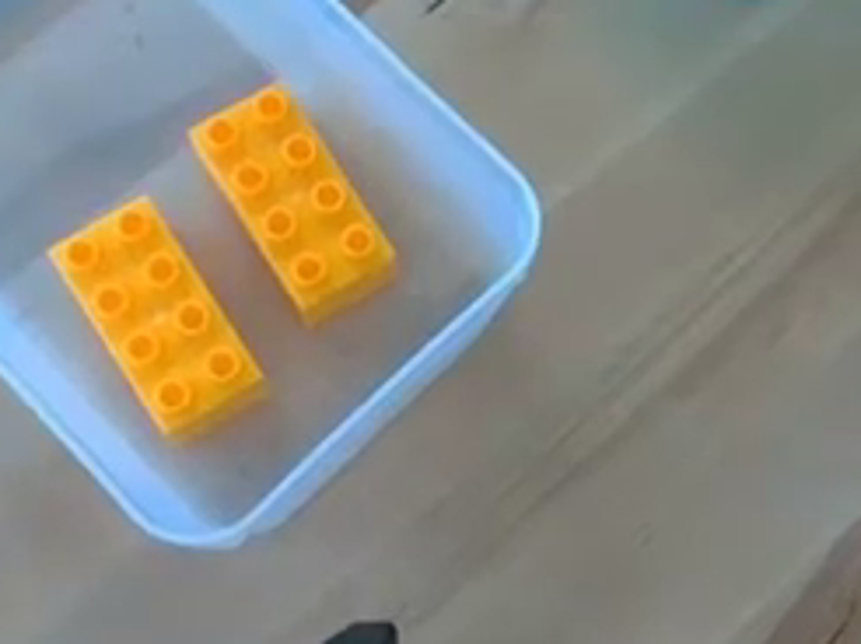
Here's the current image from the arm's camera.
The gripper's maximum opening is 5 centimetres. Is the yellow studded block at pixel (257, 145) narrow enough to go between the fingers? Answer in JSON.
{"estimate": true}
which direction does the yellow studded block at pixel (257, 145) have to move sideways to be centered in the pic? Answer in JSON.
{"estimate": "right"}
